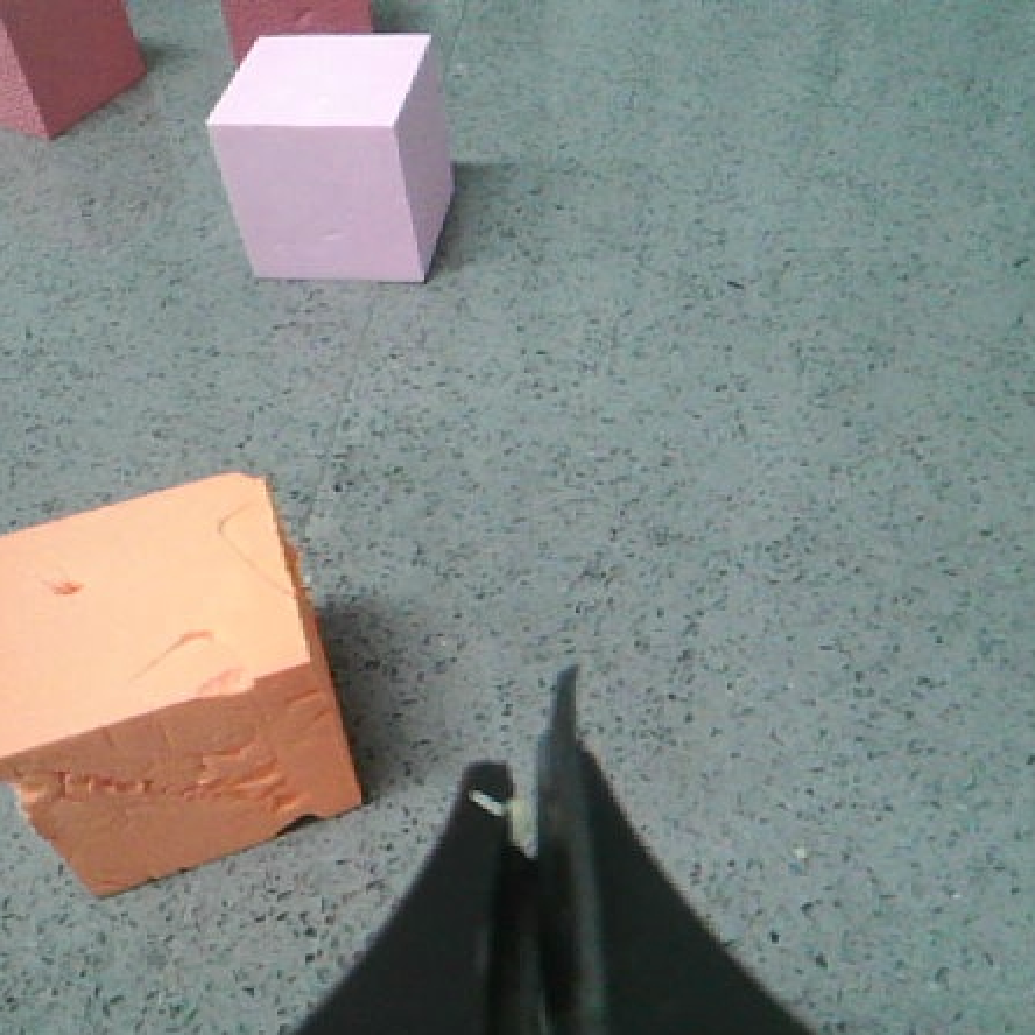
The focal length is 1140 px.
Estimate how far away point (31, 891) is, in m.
0.262
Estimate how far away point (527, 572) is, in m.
0.313
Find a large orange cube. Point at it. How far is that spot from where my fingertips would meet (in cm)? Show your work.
Where the fingertips would meet: pixel (541, 847), depth ≈ 11.7 cm
Large orange cube: pixel (164, 728), depth ≈ 22.5 cm
Forward = object depth - fingertip depth = 22.5 - 11.7 = 10.8 cm
Right of the fingertips ≈ -7.1 cm
Down from the fingertips ≈ 0.6 cm
Distance = √(forward² + right² + down²) = √(10.8² + (-7.1)² + 0.6²) = 12.9 cm
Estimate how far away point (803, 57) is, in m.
0.489
